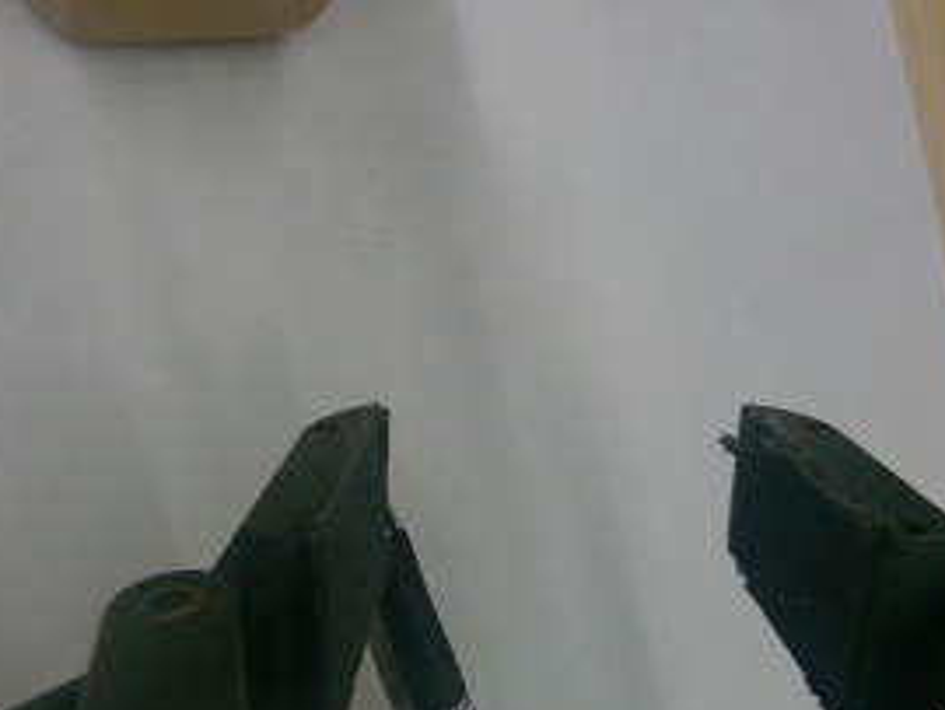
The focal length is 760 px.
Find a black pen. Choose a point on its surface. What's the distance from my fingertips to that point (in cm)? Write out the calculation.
Where the fingertips would meet: pixel (552, 462), depth ≈ 11.2 cm
Black pen: pixel (418, 669), depth ≈ 15.2 cm
Ahead = object depth - fingertip depth = 15.2 - 11.2 = 4.0 cm
Right of the fingertips ≈ -2.4 cm
Down from the fingertips ≈ 4.4 cm
Straight-line distance = √(ahead² + right² + down²) = √(4.0² + (-2.4)² + 4.4²) = 6.4 cm
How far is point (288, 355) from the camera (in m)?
0.15
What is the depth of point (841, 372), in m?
0.24
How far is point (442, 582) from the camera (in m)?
0.17
